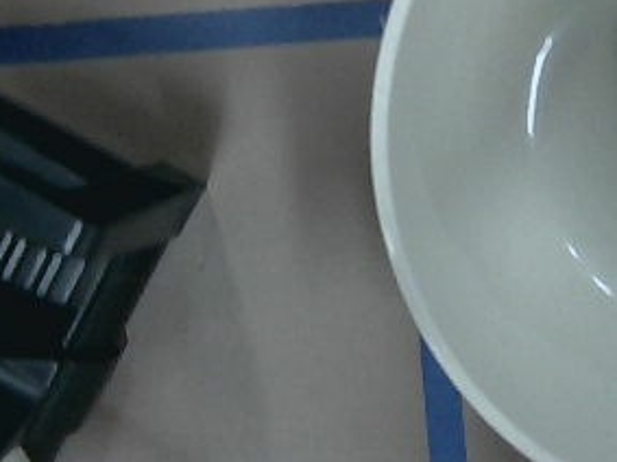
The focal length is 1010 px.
Question: For the spot at pixel <487, 395> and the spot at pixel <206, 168>, whose distance to the camera is larger?
Answer: spot at pixel <206, 168>

Question: Give an estimate of the distance between the spot at pixel <528, 129> and the spot at pixel <9, 188>. In centimetres, please. Leave out the unit.
Answer: 13.0

Question: What is the distance between the camera and the spot at pixel <55, 297> (centimetres)? Leave out the unit.
Answer: 25.7

Question: Quick check: how far is the spot at pixel <487, 395> from the spot at pixel <206, 168> (centimetres)? Leave out the unit.
Answer: 10.6

Question: Straight-line distance, the spot at pixel <463, 423> to the spot at pixel <352, 450> (centimetres)? Leave out the unit.
Answer: 3.1

Question: Which is nearer to us in this shot, the spot at pixel <528, 129> or the spot at pixel <9, 188>?
Answer: spot at pixel <9, 188>

Question: Please report the distance between the lens and the spot at pixel <463, 423>. In centimetres, please. Leave out the unit.
Answer: 27.2

Question: Distance from camera to the spot at pixel <352, 450>: does it exceed 60 centimeters?
Answer: no

